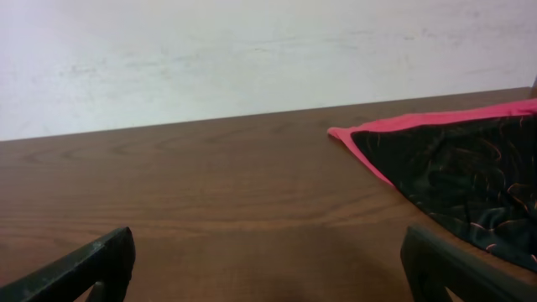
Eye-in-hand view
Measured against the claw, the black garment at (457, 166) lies right.
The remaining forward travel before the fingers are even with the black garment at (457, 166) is twenty-six centimetres.
